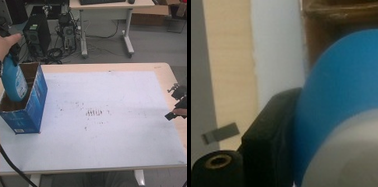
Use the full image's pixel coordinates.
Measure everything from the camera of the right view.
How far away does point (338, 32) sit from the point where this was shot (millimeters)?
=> approximately 331mm
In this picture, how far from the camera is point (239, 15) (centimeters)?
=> approximately 42.5cm
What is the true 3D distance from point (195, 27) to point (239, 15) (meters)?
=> approximately 0.760m
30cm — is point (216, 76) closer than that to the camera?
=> no
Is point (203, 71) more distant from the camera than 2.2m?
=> no
